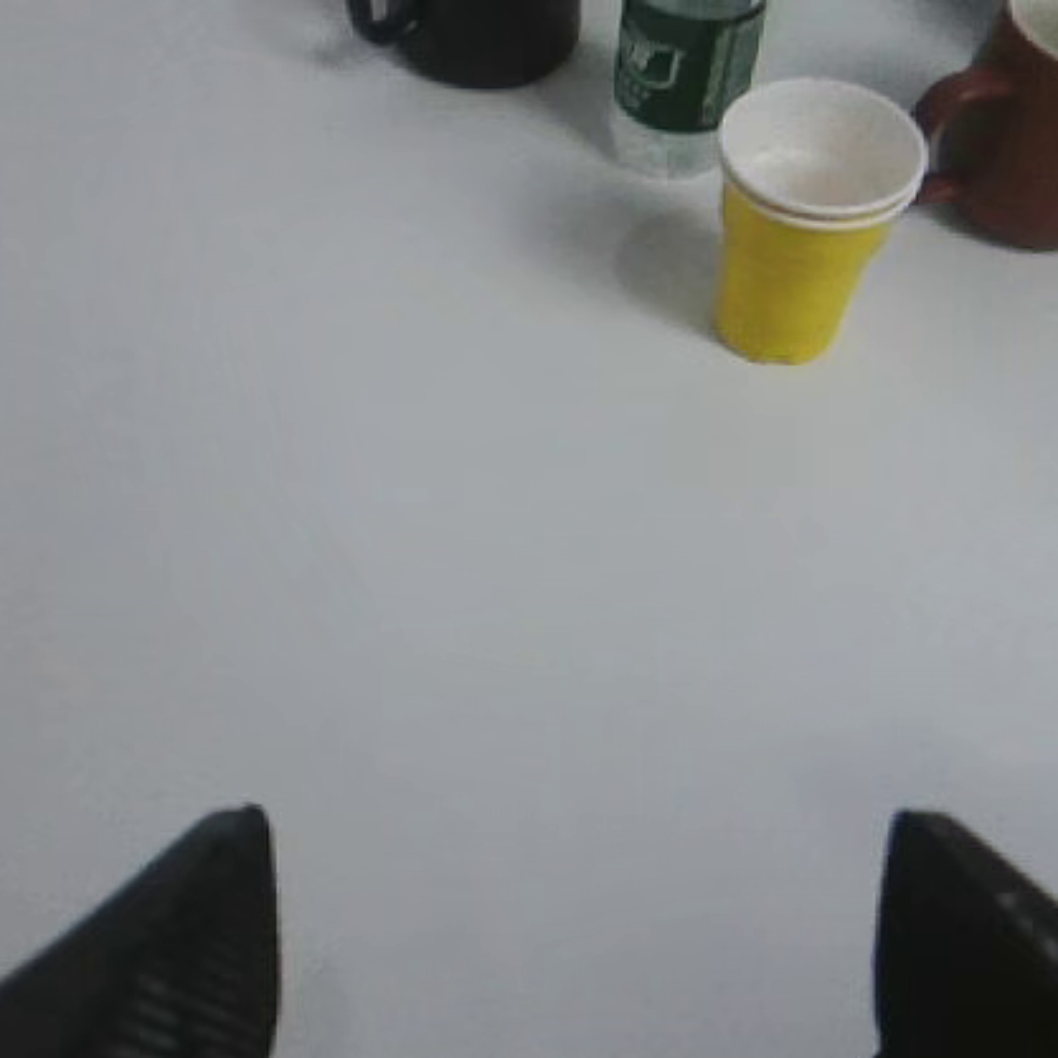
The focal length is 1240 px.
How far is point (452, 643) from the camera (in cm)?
40.2
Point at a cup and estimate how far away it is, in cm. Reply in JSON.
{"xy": [825, 158], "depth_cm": 46.6}
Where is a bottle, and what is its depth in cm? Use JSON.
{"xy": [688, 52], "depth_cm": 49.6}
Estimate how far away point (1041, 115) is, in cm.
48.5
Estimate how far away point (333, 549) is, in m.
0.421
